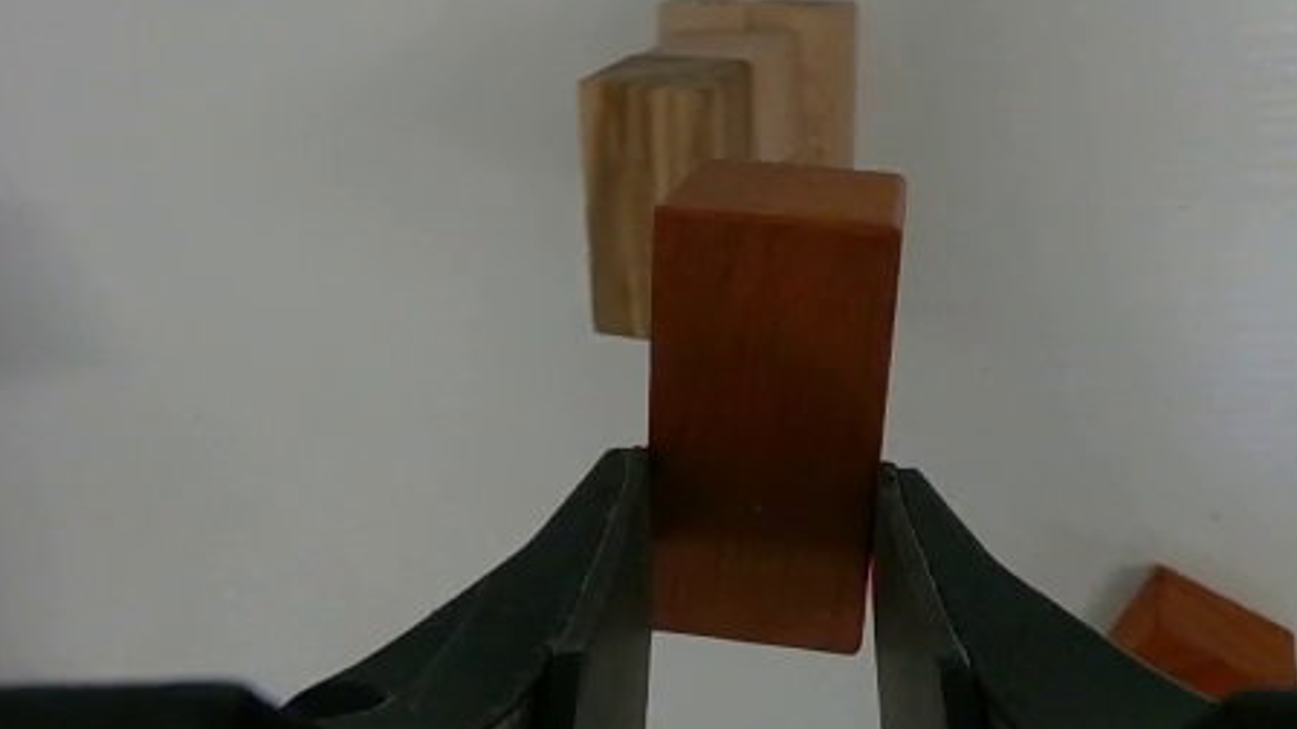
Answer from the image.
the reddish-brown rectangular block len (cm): 6
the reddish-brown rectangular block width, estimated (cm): 3
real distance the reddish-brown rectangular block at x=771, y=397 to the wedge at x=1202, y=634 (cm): 22
